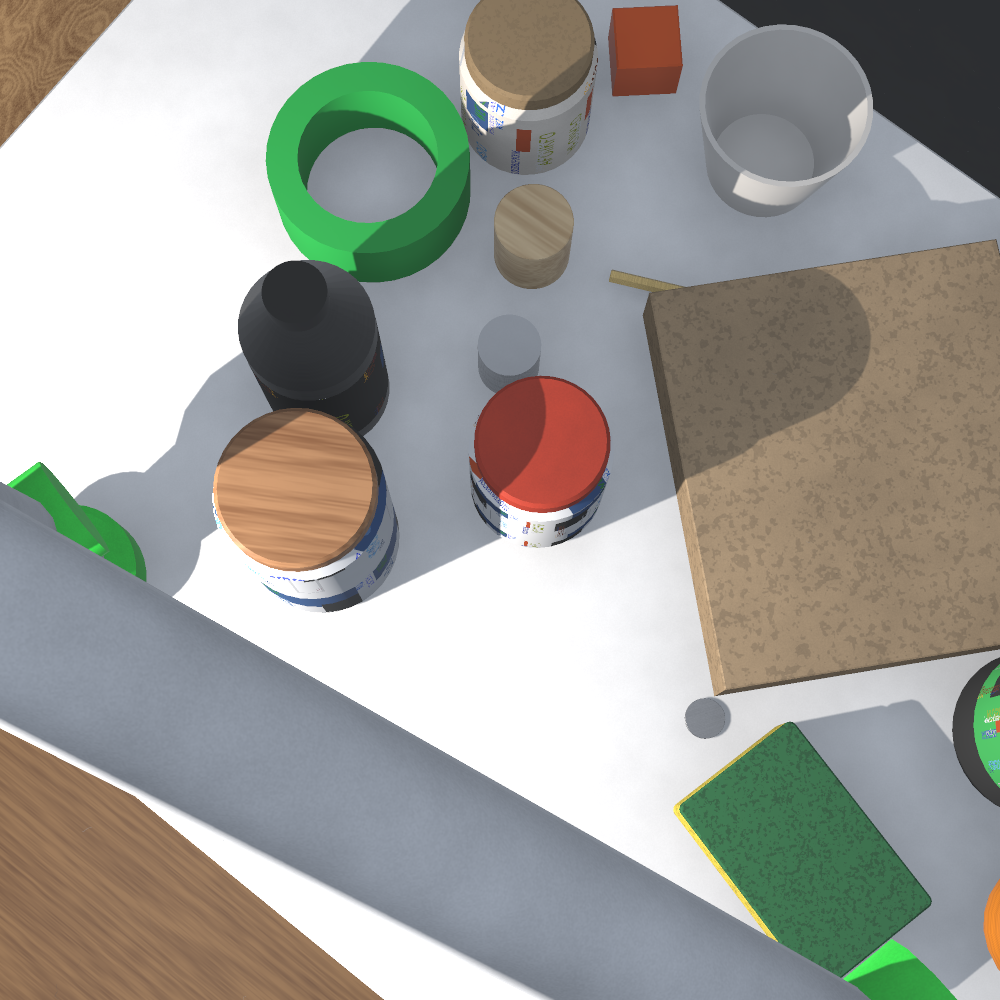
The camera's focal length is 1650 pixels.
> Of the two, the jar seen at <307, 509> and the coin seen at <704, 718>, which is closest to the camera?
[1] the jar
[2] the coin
1
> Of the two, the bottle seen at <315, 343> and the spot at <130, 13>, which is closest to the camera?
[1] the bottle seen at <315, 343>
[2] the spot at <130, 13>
1
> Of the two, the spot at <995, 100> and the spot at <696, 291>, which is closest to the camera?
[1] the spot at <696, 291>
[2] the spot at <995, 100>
1
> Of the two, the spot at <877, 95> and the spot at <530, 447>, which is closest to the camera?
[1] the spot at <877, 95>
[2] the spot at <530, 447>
2
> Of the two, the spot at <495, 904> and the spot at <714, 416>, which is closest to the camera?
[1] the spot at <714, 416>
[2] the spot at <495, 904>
2
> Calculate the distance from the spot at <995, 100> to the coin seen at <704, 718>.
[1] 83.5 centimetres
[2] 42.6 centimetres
1
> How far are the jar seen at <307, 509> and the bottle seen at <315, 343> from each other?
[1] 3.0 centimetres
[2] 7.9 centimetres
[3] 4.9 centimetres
2
